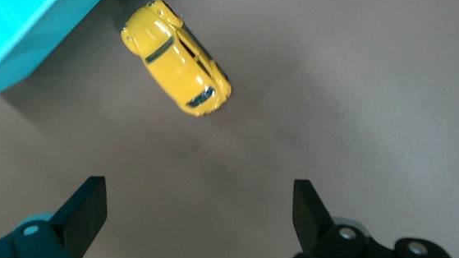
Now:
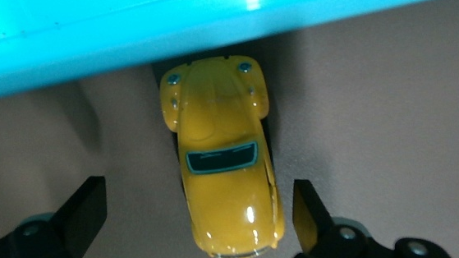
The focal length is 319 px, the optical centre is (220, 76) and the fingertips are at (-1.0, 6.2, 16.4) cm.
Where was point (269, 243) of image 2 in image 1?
[215, 86]
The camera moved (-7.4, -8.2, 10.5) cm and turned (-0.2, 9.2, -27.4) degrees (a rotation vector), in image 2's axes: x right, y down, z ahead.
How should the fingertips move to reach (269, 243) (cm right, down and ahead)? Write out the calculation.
In image 1: (215, 86)
Lens distortion: small
Without the rotation = (215, 86) rotated by (0.2, -9.2, 27.4) degrees = (161, 69)
Shift in y = 69 − 243 = -174 px
Pixels from centre = 69 − 76 = -7 px
Depth = (focal length × move down − pixels from centre × move ahead) ÷ shift = (319 × (-8.2) − (-7) × 10.5) ÷ (-174) = (-2615.8 − (-73.5)) ÷ (-174) = -2542.3 ÷ (-174) = 14.6 cm
Right of the camera = (x − centre x) × depth ÷ focal length = (269 − 220) × 14.6 ÷ 319 = 2.2 cm
Down from the camera = (y − centre y) × depth ÷ focal length = (243 − 76) × 14.6 ÷ 319 = 7.6 cm
Offset = (right, down, depth) − fingertips = (2.2, 7.6, 14.6) − (-1.0, 6.2, 16.4) = (3.2, 1.4, -1.8) cm
Would closing now pinch that exact spot? maybe
